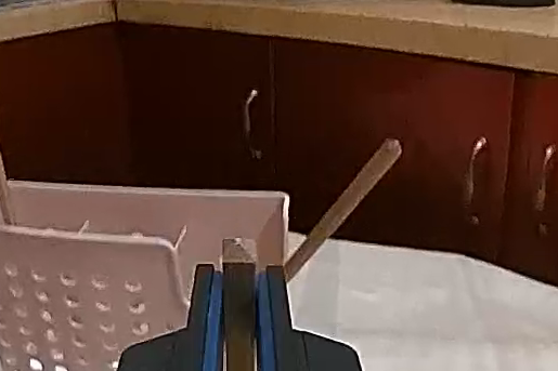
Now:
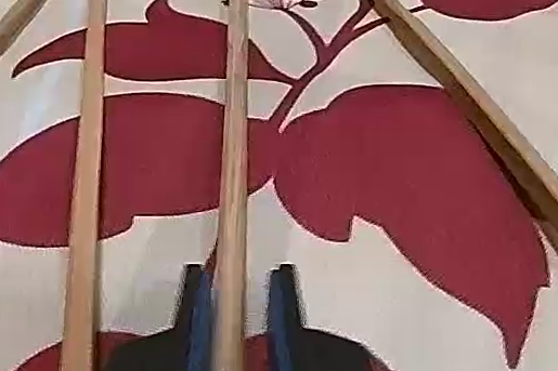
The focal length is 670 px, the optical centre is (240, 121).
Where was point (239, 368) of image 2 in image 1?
out of view
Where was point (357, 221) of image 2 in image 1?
out of view
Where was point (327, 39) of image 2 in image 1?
out of view
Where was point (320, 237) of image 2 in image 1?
out of view
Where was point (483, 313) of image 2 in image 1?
out of view
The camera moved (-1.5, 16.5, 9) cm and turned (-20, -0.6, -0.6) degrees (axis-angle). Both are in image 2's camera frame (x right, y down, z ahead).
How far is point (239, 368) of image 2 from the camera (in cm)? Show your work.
Match in image 1: out of view, so can't triangulate
Depth ≈ 11.6 cm
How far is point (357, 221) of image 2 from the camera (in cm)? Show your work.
Match in image 1: out of view, so can't triangulate
Depth ≈ 15.0 cm
